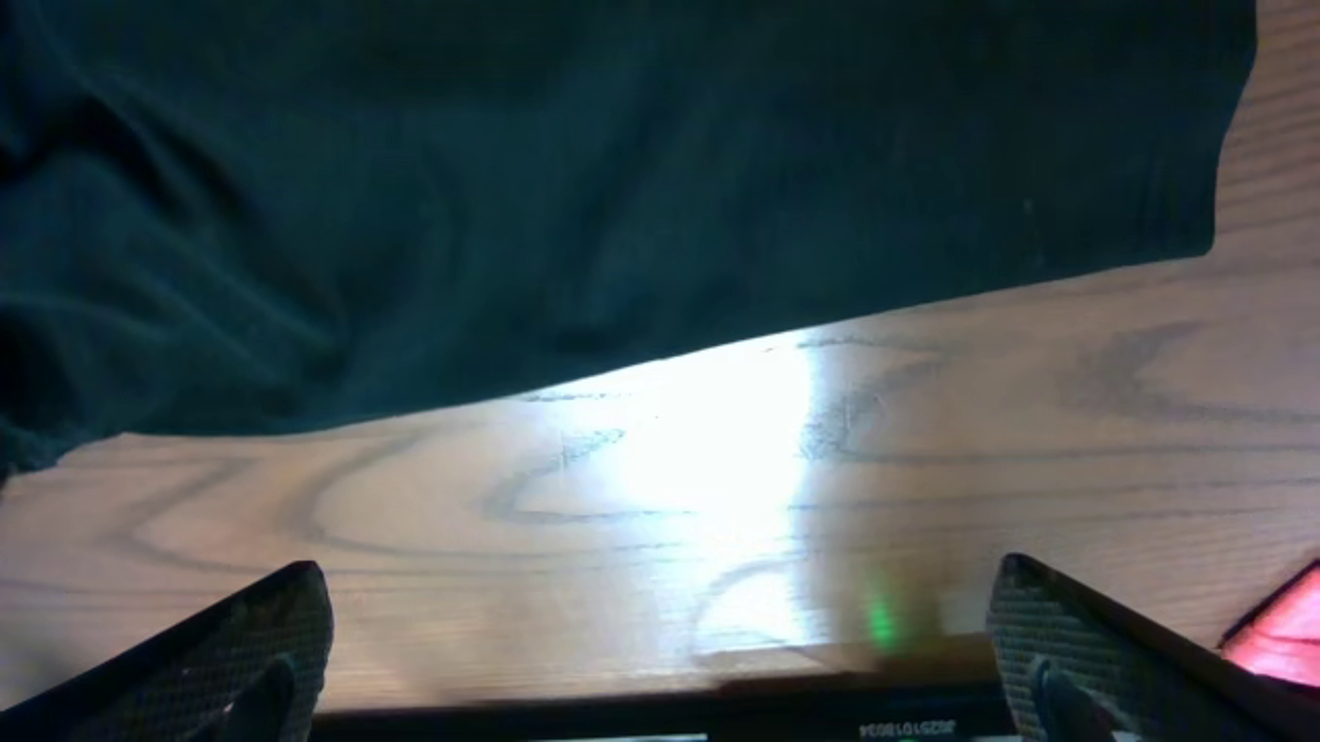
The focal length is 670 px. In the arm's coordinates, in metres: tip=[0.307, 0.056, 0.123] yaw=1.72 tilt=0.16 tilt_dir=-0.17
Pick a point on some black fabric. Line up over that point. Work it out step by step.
Black fabric: pixel (374, 209)
Where the gripper would land: (678, 252)
Error right in the image ≈ -0.091 m
Error up in the image ≈ 0.012 m
Image right, in the arm's axes = (cos(yaw), sin(yaw)) = (cos(1.72), sin(1.72)) = (-0.149, 0.989)
Image up, in the arm's axes = (-sin(yaw), cos(yaw)) = (-0.989, -0.149)
Move = error right × image right + error up × image up = -0.091 × (-0.149, 0.989) + 0.012 × (-0.989, -0.149) = (0.002, -0.092) m
New position = tip + move = (0.307, 0.056) + (0.002, -0.092) = (0.309, -0.036) m
Distance to move = √(0.002² + (-0.092)²) = 0.092 m
Lined up before the move (within 0.02 m)? 0.092 ≥ 0.02, so no
